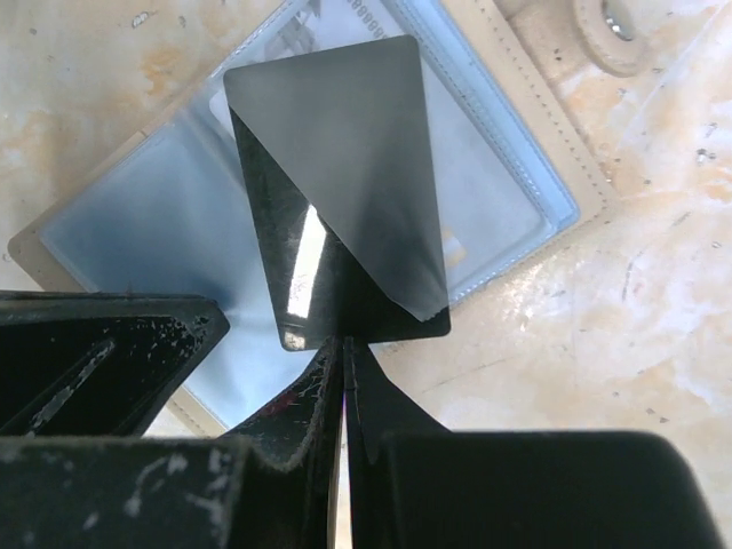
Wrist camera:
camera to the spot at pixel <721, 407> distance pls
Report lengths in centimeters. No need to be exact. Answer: 16 cm
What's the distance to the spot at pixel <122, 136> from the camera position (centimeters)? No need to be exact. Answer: 15 cm
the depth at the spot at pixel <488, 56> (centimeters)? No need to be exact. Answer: 14 cm
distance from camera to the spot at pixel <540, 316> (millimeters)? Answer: 157 mm
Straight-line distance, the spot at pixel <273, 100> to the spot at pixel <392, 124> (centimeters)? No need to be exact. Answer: 3 cm
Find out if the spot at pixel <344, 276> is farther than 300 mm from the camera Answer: No
